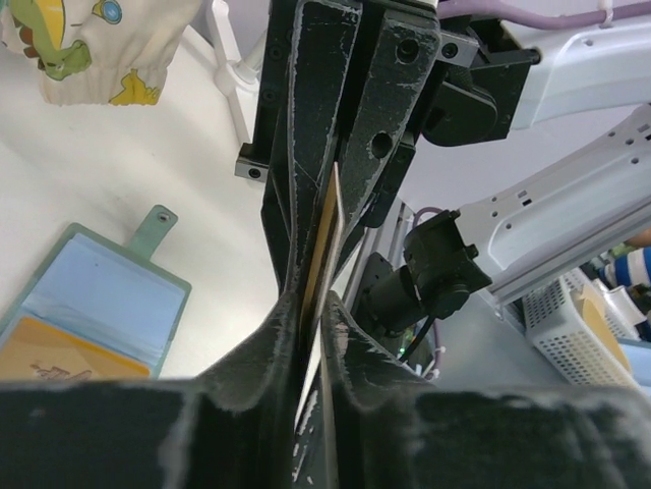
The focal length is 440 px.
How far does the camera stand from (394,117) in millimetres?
159

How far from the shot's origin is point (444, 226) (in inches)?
17.52

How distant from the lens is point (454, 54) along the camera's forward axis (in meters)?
0.17

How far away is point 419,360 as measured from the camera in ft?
1.75

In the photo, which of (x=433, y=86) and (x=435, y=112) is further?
(x=435, y=112)

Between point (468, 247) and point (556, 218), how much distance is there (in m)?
0.08

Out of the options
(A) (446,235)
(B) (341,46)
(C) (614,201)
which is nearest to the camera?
(B) (341,46)

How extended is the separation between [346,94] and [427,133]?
12.4 cm

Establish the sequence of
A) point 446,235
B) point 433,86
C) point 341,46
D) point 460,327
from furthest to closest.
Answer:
point 460,327
point 446,235
point 433,86
point 341,46

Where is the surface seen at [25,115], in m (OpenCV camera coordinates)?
(-0.248, -0.106, 0.355)

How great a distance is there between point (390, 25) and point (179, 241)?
11.65 inches

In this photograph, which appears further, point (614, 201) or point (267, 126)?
point (614, 201)

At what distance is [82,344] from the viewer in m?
0.28

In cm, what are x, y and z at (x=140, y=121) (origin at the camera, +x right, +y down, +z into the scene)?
(-18.9, -12.5, 44.3)

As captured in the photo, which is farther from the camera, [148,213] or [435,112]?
[148,213]

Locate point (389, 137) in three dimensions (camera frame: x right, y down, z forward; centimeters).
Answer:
(2.3, -4.0, 16.3)

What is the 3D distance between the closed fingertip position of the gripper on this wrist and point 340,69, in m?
0.08

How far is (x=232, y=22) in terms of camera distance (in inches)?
27.06

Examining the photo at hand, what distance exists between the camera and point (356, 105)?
162 millimetres

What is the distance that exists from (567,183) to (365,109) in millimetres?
302

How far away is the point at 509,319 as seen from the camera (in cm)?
78.2

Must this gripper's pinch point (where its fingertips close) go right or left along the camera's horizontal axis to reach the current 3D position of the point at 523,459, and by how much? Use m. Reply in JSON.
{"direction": "right", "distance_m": 0.019}

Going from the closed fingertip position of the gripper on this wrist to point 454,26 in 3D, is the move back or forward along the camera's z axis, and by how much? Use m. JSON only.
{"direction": "forward", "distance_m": 0.087}

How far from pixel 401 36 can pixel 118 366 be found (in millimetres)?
259

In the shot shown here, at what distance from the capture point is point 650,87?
293 millimetres

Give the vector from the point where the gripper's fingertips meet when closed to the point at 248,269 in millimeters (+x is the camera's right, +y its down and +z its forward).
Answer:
(-70, 5, 281)

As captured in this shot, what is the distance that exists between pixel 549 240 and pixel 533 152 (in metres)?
0.34
